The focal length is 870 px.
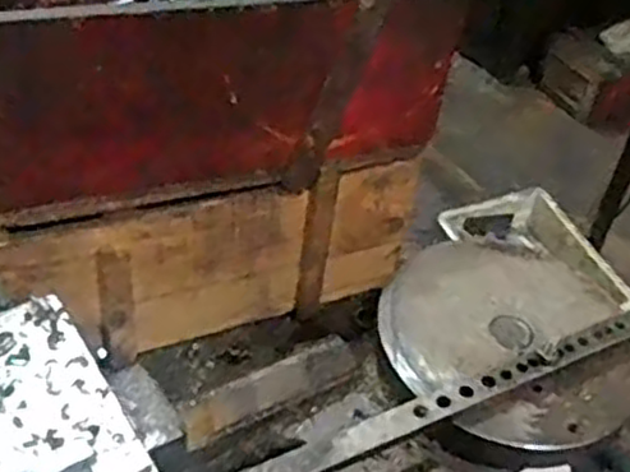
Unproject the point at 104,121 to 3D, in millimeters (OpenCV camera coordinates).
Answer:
(-139, -76, 579)

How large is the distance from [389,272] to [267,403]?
0.883 ft

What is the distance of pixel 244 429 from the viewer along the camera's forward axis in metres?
0.582

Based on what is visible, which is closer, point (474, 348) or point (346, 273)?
point (474, 348)

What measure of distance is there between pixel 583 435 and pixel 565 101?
7.063 feet

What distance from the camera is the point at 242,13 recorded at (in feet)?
1.856

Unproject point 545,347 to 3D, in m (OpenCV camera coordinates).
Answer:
(0.157, 0.076, 0.584)

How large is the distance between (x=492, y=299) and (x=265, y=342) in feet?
0.793

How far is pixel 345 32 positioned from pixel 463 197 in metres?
0.408

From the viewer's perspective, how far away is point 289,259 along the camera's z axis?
2.435 feet

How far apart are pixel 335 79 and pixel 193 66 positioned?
0.354 ft

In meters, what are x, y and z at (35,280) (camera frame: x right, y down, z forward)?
(-0.205, 0.032, 0.643)

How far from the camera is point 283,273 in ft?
2.469

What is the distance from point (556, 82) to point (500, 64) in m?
0.258

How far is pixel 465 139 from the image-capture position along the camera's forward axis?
2.368m

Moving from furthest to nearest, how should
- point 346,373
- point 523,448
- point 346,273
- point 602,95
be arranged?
point 602,95, point 346,273, point 346,373, point 523,448

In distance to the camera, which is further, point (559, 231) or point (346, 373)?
point (559, 231)

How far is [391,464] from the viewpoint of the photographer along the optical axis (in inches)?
22.48

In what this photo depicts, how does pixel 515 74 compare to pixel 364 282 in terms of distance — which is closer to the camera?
pixel 364 282

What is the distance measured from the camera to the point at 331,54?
612mm

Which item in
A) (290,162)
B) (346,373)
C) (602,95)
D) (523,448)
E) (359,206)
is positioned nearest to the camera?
(523,448)

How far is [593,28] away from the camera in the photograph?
254.9 centimetres

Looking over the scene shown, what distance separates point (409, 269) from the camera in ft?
2.176
